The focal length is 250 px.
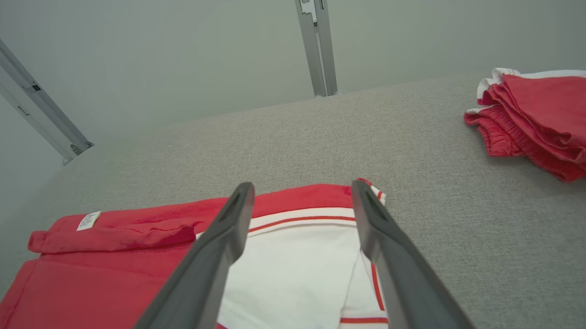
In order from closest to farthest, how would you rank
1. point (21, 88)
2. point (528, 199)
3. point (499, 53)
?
point (528, 199) < point (499, 53) < point (21, 88)

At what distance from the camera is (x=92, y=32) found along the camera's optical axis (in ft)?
2.38

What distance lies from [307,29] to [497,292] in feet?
2.23

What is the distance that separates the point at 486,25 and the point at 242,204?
0.80 metres

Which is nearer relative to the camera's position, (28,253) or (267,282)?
(267,282)

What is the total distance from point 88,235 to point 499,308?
42.4 centimetres

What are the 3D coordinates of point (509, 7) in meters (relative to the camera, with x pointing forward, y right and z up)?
(0.569, 0.519, 0.378)

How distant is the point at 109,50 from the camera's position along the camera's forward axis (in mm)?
758

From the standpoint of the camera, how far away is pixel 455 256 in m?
0.20

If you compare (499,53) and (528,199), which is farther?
(499,53)

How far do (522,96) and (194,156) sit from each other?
42.8 cm

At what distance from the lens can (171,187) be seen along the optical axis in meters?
0.35

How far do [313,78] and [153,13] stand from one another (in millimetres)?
484

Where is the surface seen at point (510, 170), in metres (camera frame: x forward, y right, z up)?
(0.241, 0.218, -0.006)

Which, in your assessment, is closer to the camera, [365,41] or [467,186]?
[467,186]

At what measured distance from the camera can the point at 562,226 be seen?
191 mm

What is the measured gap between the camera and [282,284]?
0.20m

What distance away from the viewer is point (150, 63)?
772mm

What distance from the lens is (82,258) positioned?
0.29 m

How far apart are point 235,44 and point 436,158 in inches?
25.07

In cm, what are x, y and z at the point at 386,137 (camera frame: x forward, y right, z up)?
(32.2, 12.2, 3.6)

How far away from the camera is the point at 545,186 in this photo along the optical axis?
0.720ft

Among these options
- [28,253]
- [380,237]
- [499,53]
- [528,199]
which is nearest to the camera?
[380,237]
